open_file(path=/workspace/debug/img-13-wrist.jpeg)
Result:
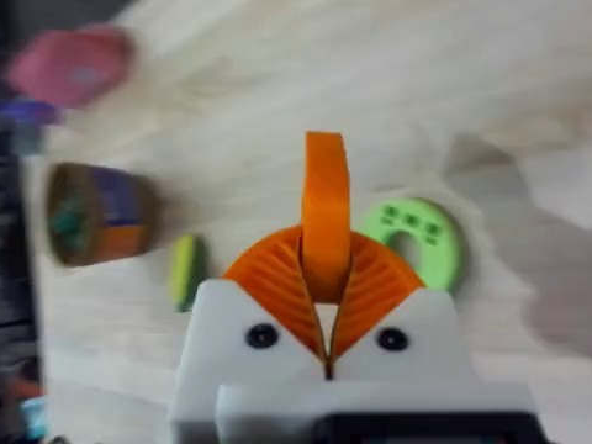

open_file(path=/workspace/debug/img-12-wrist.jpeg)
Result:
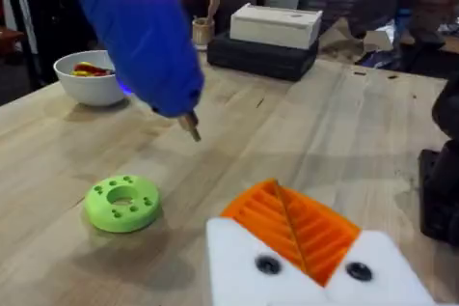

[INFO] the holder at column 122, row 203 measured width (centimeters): 8.7
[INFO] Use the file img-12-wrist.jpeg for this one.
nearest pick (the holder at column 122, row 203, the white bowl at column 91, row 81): holder
